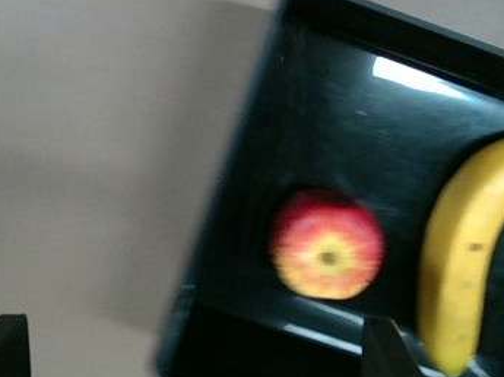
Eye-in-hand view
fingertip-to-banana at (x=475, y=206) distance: 26.8 cm
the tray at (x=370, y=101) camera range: 39.8 cm
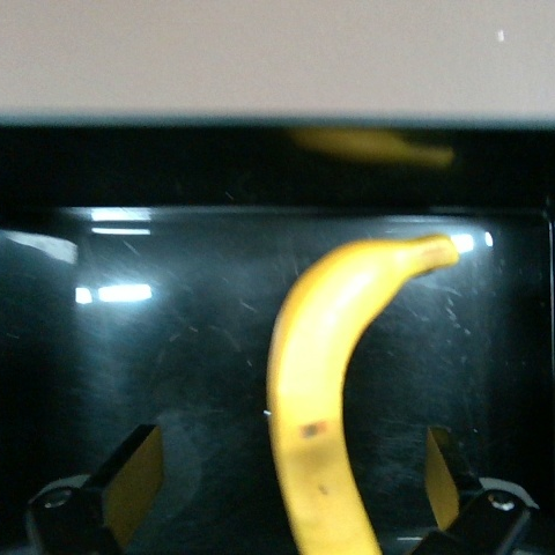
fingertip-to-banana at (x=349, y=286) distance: 7.7 cm
